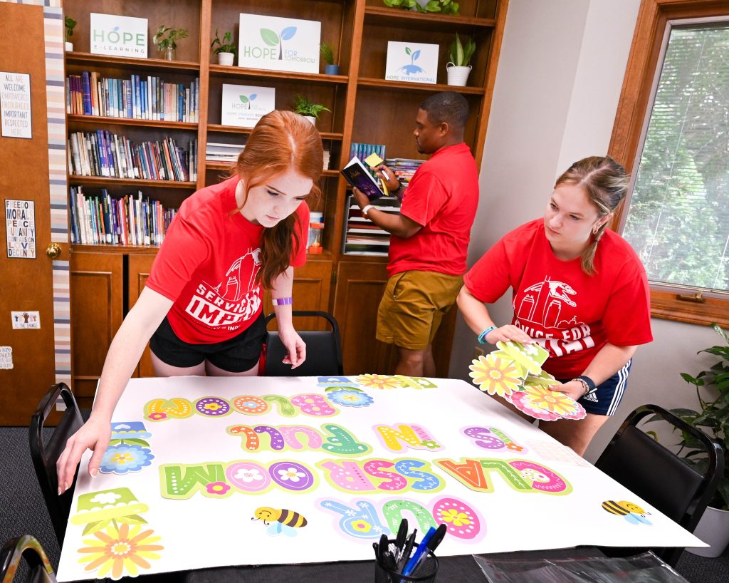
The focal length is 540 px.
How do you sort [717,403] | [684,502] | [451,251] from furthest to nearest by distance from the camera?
1. [451,251]
2. [717,403]
3. [684,502]

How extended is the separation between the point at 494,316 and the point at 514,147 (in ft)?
3.17

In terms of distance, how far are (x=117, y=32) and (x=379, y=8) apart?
1385 mm

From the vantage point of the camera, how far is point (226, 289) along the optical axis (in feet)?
5.06

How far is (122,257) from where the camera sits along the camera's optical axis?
287 cm

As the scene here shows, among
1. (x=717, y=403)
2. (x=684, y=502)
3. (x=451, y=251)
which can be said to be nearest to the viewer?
(x=684, y=502)

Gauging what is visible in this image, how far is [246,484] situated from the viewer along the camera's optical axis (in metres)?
1.12

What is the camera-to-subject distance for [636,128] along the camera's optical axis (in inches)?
102

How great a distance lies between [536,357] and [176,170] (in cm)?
228

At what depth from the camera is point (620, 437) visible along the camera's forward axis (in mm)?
1549

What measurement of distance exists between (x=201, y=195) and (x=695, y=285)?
2332mm

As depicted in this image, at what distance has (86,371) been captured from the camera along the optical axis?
3.00 meters

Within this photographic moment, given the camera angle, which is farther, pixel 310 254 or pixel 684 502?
pixel 310 254

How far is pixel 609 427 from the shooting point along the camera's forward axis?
267 cm

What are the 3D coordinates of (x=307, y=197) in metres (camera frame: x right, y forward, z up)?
(-0.16, 1.50, 0.26)

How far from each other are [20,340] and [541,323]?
2.48m

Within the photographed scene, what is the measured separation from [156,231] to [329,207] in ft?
3.32

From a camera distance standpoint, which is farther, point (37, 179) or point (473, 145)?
point (473, 145)

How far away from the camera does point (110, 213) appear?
292cm

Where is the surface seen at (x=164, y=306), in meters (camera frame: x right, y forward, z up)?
(-0.47, 1.26, -0.03)

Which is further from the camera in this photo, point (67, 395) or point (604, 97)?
point (604, 97)

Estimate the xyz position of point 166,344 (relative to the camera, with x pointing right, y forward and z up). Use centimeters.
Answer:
(-62, 169, -17)

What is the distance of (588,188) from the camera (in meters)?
1.58
